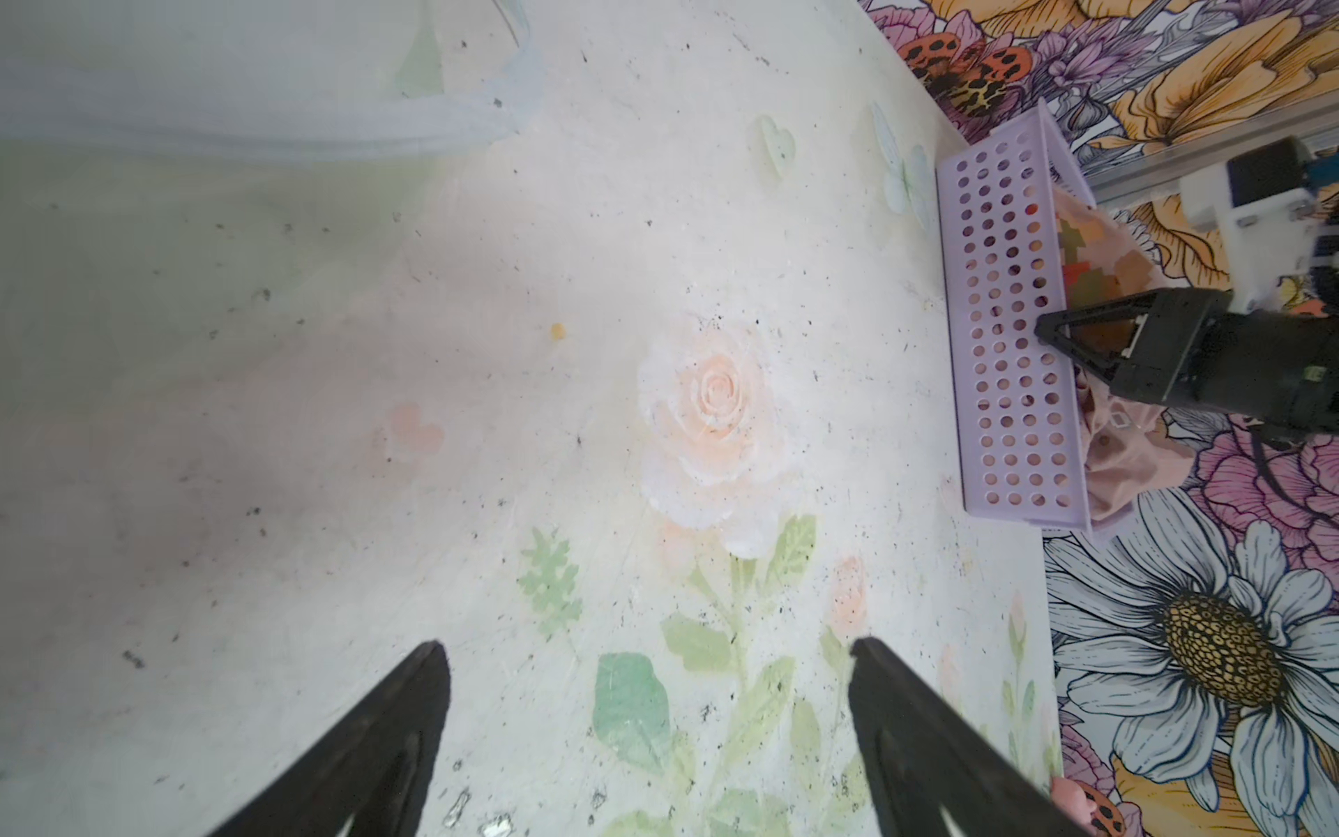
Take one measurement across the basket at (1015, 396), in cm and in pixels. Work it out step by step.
True size ≈ 32.1 cm
Edges: (1010, 120), (1041, 525)
Size in pixels = √((1041 - 1010)² + (525 - 120)²) = 406 px
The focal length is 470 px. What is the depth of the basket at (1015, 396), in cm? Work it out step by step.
Depth = focal length × true size / size in pixels = 470 × 32.1 / 406 = 37.2 cm
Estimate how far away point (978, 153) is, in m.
0.425
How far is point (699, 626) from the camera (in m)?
0.203
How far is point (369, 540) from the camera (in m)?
0.131
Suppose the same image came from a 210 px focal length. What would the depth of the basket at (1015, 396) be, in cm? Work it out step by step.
Depth = focal length × true size / size in pixels = 210 × 32.1 / 406 = 16.6 cm
